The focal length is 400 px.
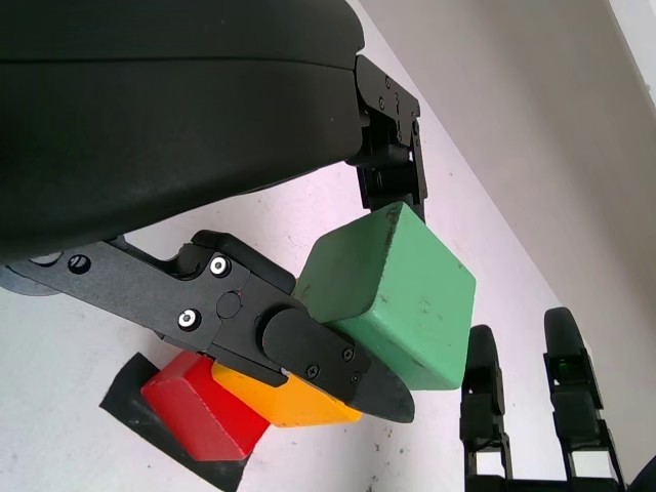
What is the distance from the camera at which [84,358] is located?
0.609 feet

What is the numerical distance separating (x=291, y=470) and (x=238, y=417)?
0.355ft

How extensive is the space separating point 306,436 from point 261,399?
0.404ft

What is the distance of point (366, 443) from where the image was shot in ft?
1.017

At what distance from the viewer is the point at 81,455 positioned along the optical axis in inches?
6.93

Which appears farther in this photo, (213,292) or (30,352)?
(30,352)

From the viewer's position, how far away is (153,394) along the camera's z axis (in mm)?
189

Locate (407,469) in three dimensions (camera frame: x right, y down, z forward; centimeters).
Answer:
(6.8, 19.3, 33.8)

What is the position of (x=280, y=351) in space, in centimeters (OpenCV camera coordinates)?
(-1.0, 2.4, 8.9)

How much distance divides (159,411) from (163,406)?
1.0 cm

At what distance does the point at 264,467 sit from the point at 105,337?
0.405 ft

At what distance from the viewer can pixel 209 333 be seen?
0.082m

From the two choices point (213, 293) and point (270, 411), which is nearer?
point (213, 293)

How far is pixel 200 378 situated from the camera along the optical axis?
166mm

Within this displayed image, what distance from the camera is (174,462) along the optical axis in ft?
0.669

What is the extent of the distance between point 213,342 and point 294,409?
0.305 feet

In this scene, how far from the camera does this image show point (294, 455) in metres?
0.259

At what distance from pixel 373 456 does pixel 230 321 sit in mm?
279

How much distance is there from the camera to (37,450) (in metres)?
0.166

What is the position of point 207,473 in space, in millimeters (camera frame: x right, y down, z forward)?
(-65, 124, 215)

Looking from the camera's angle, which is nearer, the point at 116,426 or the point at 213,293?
the point at 213,293
